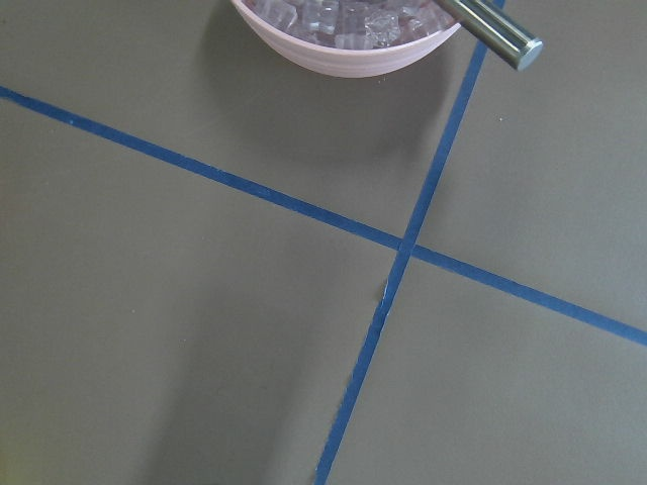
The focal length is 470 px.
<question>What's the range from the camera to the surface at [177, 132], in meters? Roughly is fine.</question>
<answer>0.38m</answer>
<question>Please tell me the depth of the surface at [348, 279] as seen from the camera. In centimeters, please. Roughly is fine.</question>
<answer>37cm</answer>
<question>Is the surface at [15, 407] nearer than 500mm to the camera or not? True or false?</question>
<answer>true</answer>
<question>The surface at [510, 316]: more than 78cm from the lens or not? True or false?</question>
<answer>false</answer>
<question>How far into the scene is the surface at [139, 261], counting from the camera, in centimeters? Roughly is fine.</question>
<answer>37cm</answer>
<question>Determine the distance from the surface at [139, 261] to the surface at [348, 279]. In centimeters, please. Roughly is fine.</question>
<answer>17cm</answer>
